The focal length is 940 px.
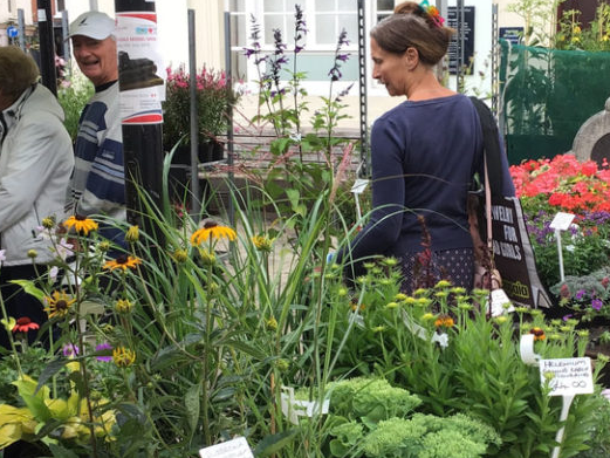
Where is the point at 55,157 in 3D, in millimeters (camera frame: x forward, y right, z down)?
(3897, -988, -281)

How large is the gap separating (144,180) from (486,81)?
25.8 feet

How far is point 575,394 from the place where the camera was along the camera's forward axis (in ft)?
6.10

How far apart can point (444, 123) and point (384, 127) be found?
0.66 ft

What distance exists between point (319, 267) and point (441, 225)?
1.08 meters

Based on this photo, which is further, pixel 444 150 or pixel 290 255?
pixel 444 150

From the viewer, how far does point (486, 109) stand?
9.99 ft

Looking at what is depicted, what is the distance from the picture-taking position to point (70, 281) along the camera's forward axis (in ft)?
6.04

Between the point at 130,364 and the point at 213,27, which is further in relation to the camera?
the point at 213,27

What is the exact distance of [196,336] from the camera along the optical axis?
1.62 m

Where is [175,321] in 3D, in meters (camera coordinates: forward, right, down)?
(1.91, -0.26, 0.19)

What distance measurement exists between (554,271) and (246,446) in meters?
3.03

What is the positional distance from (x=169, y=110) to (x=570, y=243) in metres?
4.22

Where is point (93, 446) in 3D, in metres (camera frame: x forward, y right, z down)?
(1.77, -0.39, 0.40)

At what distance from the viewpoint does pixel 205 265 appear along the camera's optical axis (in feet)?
6.12

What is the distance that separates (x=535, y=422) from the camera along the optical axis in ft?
6.28

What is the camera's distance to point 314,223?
191 centimetres

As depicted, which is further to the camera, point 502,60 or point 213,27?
point 213,27

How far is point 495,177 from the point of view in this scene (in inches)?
118

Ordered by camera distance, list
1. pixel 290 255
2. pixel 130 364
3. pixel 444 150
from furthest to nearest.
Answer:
pixel 444 150 → pixel 290 255 → pixel 130 364

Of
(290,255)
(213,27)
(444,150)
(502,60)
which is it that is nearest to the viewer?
(290,255)

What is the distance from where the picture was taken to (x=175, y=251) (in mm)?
1925

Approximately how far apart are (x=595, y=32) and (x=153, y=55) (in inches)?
233
